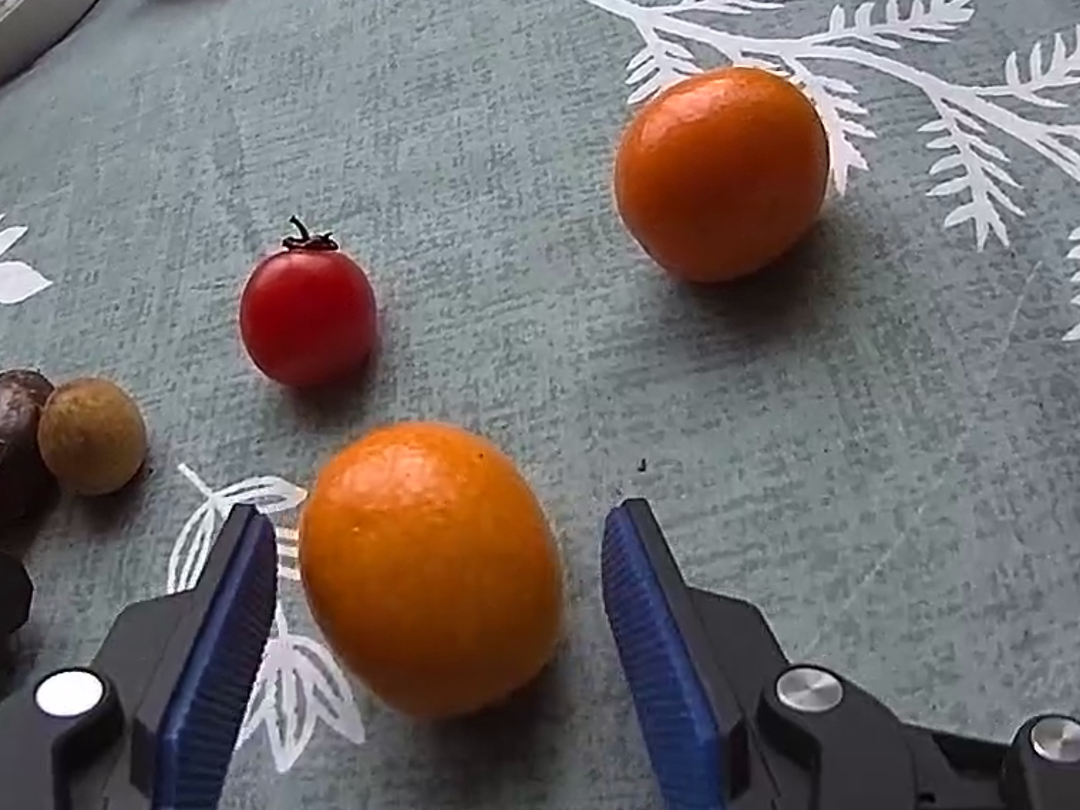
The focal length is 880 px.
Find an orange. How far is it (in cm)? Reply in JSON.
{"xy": [434, 568], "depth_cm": 10.8}
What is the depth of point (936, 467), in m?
0.120
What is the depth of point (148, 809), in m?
0.066
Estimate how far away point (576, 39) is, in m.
0.231
